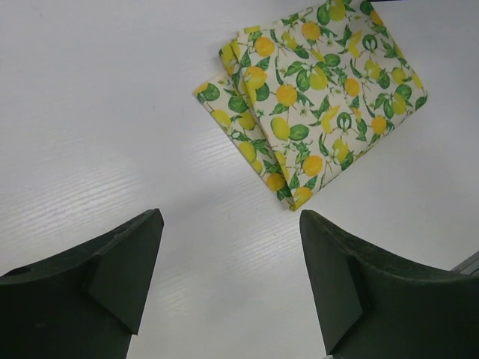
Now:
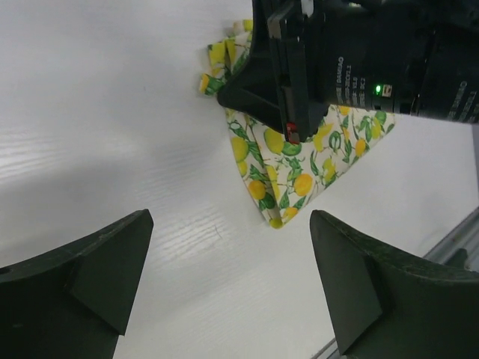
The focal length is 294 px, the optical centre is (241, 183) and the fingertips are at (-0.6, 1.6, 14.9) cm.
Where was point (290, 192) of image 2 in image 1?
[299, 173]
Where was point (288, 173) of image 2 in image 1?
[296, 157]
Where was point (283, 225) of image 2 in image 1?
[298, 206]
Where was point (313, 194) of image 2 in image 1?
[326, 174]
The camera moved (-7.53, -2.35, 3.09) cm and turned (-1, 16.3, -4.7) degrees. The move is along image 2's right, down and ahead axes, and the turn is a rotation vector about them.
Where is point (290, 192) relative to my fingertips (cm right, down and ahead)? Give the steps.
Same point in image 1: (299, 173)
Lens distortion: small
With the camera's turn undone = (299, 173) rotated by (1, -16.3, 4.7) degrees = (215, 169)
Shift in x = 215 − 290 = -75 px
Pixels from centre = 215 − 241 = -26 px
Depth = (focal length × move right − pixels from centre × move ahead) ÷ shift = (294 × (-7.53) − (-26) × 3.09) ÷ (-75) = (-2213.82 − (-80.34)) ÷ (-75) = -2133.48 ÷ (-75) = 28.4 cm
Right of the camera = (x − centre x) × depth ÷ focal length = (290 − 241) × 28.4 ÷ 294 = 4.7 cm
Down from the camera = (y − centre y) × depth ÷ focal length = (192 − 183) × 28.4 ÷ 294 = 0.9 cm
From the fingertips = (right, down, depth) − fingertips = (4.7, 0.9, 28.4) − (-0.6, 1.6, 14.9) = (5.3, -0.7, 13.5) cm
If I closed now, would that point be between the fingertips? no
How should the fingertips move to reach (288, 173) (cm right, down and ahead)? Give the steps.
Same point in image 1: (296, 157)
Lens distortion: small
With the camera's turn undone = (296, 157) rotated by (1, -16.3, 4.7) degrees = (214, 153)
Shift in x = 214 − 288 = -74 px
Pixels from centre = 214 − 241 = -27 px
Depth = (focal length × move right − pixels from centre × move ahead) ÷ shift = (294 × (-7.53) − (-27) × 3.09) ÷ (-74) = (-2213.82 − (-83.43)) ÷ (-74) = -2130.39 ÷ (-74) = 28.8 cm
Right of the camera = (x − centre x) × depth ÷ focal length = (288 − 241) × 28.8 ÷ 294 = 4.6 cm
Down from the camera = (y − centre y) × depth ÷ focal length = (173 − 183) × 28.8 ÷ 294 = -1.0 cm
From the fingertips = (right, down, depth) − fingertips = (4.6, -1.0, 28.8) − (-0.6, 1.6, 14.9) = (5.2, -2.6, 13.9) cm
If I closed now, would that point be between the fingertips? no
